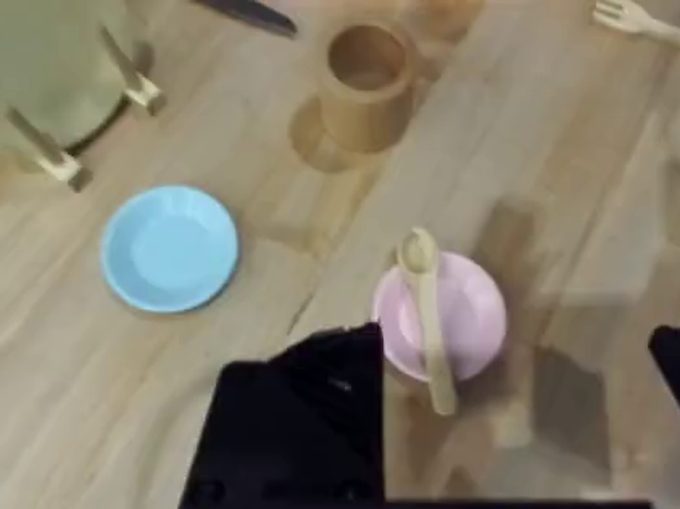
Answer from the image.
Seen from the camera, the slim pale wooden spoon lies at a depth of 34cm.
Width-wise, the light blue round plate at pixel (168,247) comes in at 8cm.
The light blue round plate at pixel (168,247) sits 35cm from the camera.
